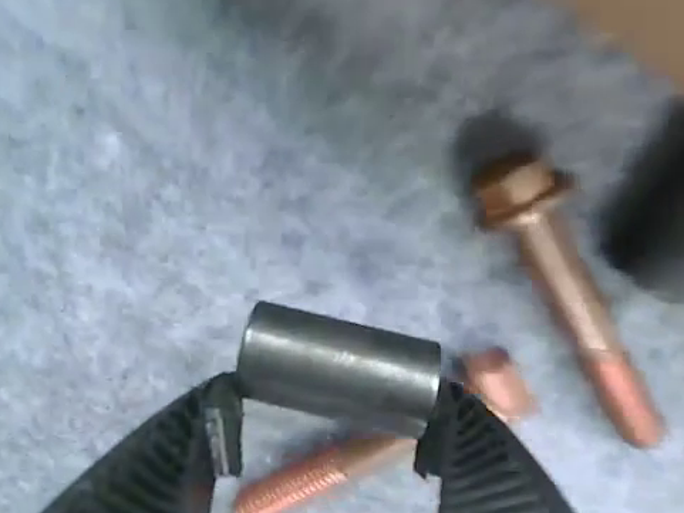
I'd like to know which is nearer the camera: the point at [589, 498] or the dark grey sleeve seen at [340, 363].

The dark grey sleeve seen at [340, 363].

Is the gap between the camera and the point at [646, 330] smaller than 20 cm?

Yes.

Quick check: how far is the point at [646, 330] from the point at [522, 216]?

4.3 cm.

